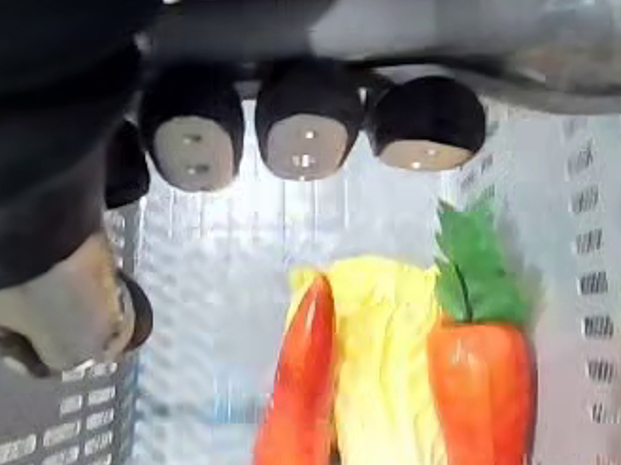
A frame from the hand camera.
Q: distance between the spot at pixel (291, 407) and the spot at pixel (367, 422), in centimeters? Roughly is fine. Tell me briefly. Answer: Roughly 4 centimetres in a straight line.
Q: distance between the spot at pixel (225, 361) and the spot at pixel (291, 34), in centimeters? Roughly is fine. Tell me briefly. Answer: Roughly 29 centimetres in a straight line.
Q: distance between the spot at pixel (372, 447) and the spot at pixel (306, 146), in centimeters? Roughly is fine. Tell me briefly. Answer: Roughly 23 centimetres in a straight line.
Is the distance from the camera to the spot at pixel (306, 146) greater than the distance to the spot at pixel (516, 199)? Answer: no
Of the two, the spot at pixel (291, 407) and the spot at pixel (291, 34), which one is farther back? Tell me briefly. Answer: Probably the spot at pixel (291, 407).
